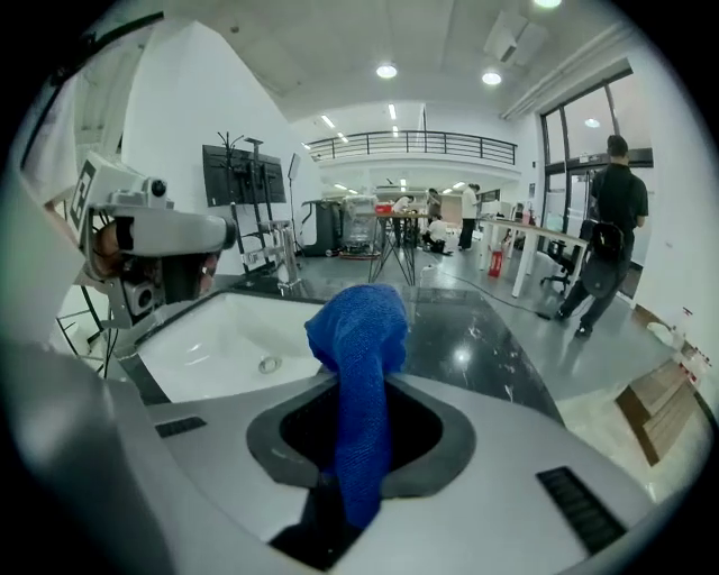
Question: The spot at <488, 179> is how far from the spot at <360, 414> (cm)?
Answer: 717.5 cm

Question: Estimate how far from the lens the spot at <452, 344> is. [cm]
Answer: 23.6 cm

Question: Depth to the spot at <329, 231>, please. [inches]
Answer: 117.4 in

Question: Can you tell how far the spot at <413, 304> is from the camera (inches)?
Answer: 13.6 in

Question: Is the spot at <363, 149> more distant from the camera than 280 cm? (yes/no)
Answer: yes

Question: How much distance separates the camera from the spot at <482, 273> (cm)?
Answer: 217.5 cm

